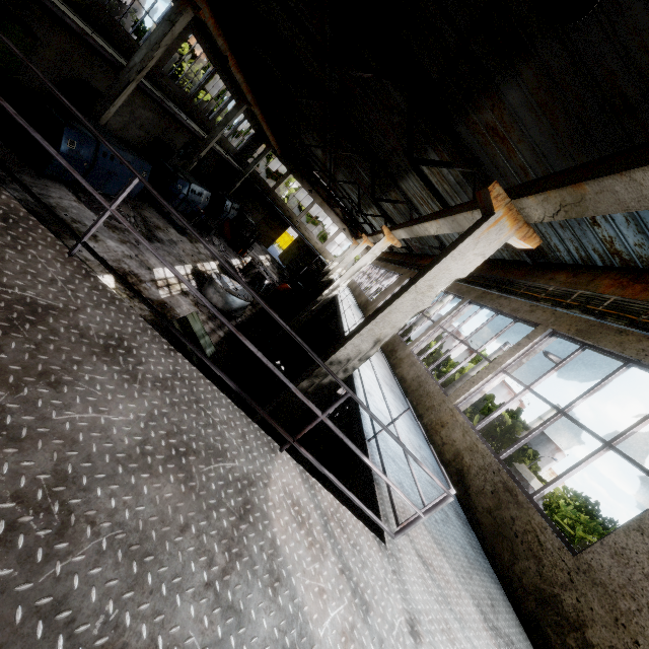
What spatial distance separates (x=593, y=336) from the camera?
5.95 m

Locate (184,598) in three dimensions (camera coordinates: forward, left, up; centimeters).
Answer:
(115, 50, -97)

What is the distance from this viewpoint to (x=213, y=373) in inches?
401

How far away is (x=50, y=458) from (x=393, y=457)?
3.90m

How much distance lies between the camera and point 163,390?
180 centimetres

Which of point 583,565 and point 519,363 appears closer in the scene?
point 583,565

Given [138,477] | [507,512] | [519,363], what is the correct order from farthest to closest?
[519,363] → [507,512] → [138,477]

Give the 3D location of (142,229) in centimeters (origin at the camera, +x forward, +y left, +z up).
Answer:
(1371, 769, 401)

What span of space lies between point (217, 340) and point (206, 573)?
11.3 meters

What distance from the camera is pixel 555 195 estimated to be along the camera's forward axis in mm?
4109

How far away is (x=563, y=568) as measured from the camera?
12.2 feet

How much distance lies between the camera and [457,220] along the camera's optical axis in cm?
732

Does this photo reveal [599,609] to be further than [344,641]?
Yes

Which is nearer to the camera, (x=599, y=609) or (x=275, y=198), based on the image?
(x=599, y=609)

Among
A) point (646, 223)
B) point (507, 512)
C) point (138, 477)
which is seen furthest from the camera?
point (646, 223)

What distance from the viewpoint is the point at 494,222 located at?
510 cm

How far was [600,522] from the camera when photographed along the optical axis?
54.7 ft

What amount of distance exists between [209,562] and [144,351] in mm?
1164

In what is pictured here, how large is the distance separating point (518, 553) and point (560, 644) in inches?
36.9

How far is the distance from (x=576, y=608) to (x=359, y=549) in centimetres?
305

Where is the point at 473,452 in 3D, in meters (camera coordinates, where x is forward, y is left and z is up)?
(5.91, -2.71, -2.34)

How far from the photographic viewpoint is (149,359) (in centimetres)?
190

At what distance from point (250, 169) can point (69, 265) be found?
33.8 metres
